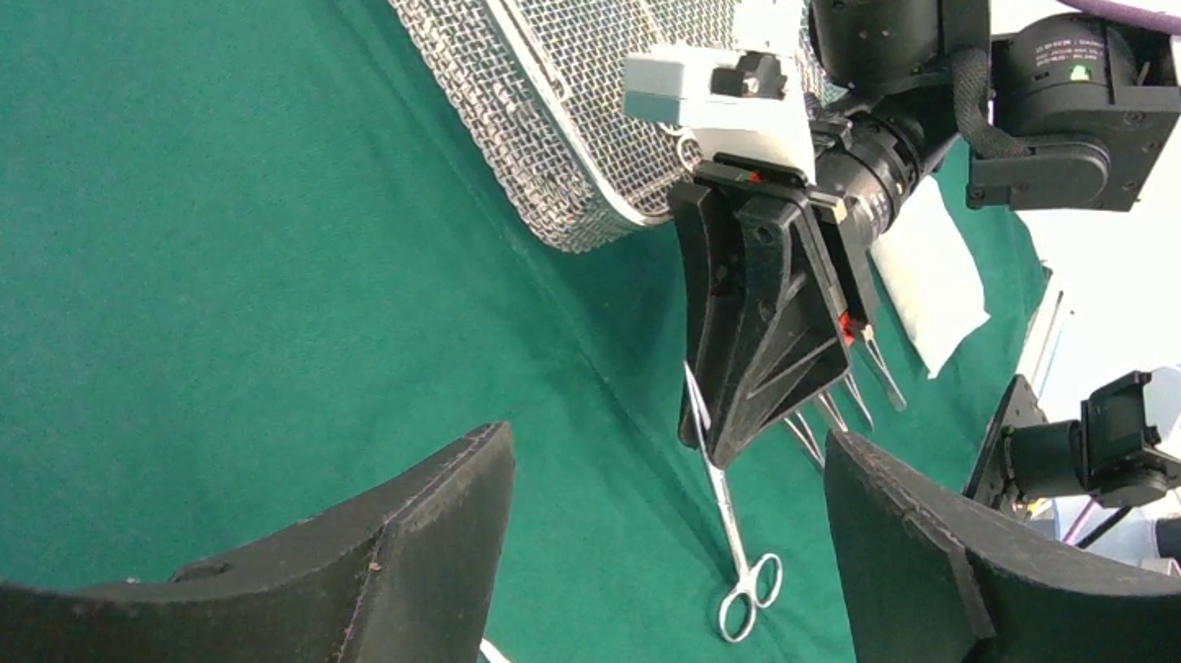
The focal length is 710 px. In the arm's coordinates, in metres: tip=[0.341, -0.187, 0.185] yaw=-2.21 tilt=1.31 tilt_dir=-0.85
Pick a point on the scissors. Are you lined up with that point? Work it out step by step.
Scissors: pixel (747, 572)
Going straight down, the gripper lands at: (394, 522)
Offset right in the image ≈ 0.191 m
Offset up in the image ≈ -0.010 m
Image right, in the arm's axes = (cos(yaw), sin(yaw)) = (cos(-2.21), sin(-2.21)) = (-0.597, -0.803)
Image up, in the arm's axes = (-sin(yaw), cos(yaw)) = (0.803, -0.597)
Move = offset right × image right + offset up × image up = 0.191 × (-0.597, -0.803) + (-0.010) × (0.803, -0.597) = (-0.122, -0.147) m
Target = tip + move = (0.341, -0.187) + (-0.122, -0.147) = (0.219, -0.334) m
Distance to move = √((-0.122)² + (-0.147)²) = 0.191 m
Lined up (within 0.02 m)? 0.191 ≥ 0.02, so no
